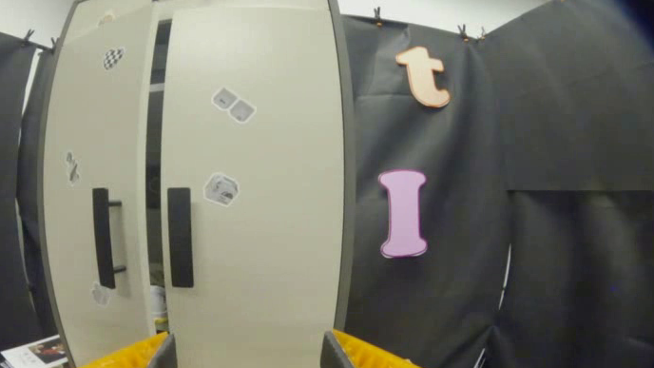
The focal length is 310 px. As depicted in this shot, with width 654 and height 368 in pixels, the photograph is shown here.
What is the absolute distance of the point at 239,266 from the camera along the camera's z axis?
0.34 meters

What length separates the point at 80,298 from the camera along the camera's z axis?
12.25 inches

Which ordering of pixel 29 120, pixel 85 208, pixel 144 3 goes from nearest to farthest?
pixel 85 208
pixel 144 3
pixel 29 120

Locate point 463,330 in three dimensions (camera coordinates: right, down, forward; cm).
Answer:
(52.2, 54.1, 88.8)

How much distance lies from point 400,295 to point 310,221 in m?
0.66

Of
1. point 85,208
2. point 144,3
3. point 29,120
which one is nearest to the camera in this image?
point 85,208

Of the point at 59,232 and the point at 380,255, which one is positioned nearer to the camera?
the point at 59,232

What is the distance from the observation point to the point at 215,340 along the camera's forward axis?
0.33 metres

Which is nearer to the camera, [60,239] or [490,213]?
[60,239]

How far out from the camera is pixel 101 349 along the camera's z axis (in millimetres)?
305

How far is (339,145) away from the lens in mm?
374

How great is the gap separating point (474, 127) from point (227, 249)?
3.052 feet

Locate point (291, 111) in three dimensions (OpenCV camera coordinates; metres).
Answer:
(-0.039, -0.099, 0.358)

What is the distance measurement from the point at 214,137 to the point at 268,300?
0.23 metres

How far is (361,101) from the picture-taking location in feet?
3.02

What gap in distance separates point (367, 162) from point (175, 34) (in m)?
0.66

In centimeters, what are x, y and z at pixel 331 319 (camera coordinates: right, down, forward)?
(1.4, 19.9, 36.8)

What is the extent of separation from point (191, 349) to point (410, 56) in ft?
3.59

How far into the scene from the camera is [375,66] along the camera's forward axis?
94.3cm

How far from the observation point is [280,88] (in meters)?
0.36

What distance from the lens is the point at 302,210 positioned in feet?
1.18

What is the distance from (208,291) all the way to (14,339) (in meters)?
1.06

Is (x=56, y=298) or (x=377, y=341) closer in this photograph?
(x=56, y=298)
